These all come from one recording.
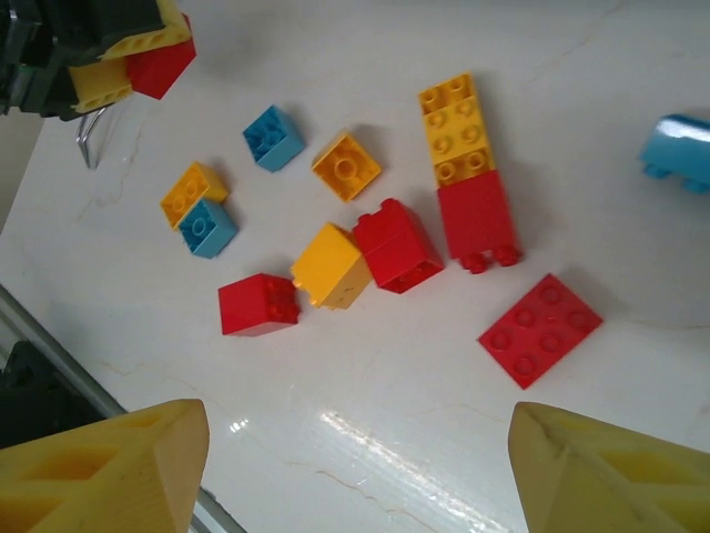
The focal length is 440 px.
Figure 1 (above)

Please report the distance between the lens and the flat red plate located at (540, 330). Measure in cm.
20.1
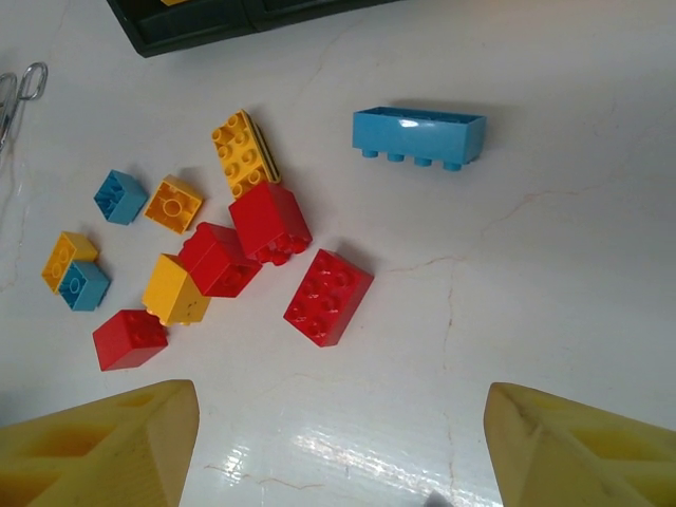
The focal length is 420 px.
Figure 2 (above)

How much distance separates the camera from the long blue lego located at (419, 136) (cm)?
20.7
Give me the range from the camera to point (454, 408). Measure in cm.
21.4
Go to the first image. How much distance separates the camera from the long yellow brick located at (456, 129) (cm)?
23.8
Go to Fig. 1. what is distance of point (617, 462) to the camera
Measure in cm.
7.1
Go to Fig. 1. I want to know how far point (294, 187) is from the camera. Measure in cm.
31.2
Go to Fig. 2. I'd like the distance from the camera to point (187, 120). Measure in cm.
33.9
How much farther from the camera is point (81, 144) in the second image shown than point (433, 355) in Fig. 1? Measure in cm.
16.7
